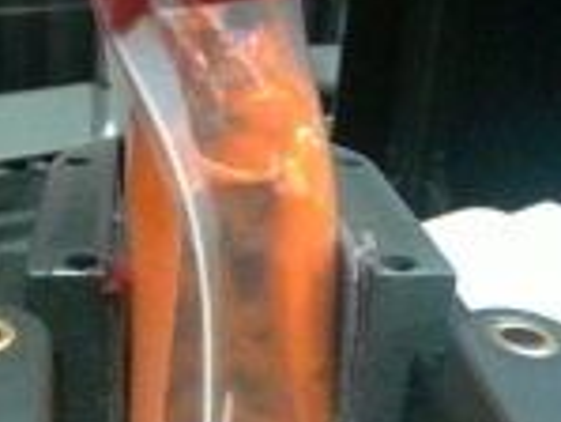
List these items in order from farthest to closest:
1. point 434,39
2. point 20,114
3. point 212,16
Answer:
point 20,114 → point 434,39 → point 212,16

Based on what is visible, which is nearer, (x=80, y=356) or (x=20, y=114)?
(x=80, y=356)

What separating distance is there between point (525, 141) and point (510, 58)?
0.475ft

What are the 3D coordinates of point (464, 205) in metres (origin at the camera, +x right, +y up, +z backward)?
(0.335, 0.012, -1.623)

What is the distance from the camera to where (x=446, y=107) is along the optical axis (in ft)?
5.215

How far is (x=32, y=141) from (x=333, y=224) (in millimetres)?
1848

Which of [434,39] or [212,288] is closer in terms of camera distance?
[212,288]

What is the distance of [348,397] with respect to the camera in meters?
0.082

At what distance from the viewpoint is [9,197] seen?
84.64 inches

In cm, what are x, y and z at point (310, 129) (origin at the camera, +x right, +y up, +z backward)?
(0.2, 0.7, -7.6)

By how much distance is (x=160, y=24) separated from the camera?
0.230ft

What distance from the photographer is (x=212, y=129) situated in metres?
0.071

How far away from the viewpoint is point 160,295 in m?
0.076

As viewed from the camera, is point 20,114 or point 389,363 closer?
point 389,363

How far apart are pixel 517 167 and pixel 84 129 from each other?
0.954 meters

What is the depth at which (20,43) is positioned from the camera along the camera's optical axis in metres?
1.916

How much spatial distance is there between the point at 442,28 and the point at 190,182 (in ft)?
4.986

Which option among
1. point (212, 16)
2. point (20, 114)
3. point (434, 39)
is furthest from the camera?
point (20, 114)

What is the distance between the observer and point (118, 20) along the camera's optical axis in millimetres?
70

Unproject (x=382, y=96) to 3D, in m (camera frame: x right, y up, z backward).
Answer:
(0.185, 0.220, -1.612)

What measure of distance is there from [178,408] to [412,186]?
1579 millimetres

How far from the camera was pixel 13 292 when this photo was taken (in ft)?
0.264

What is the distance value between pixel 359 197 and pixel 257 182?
0.073ft
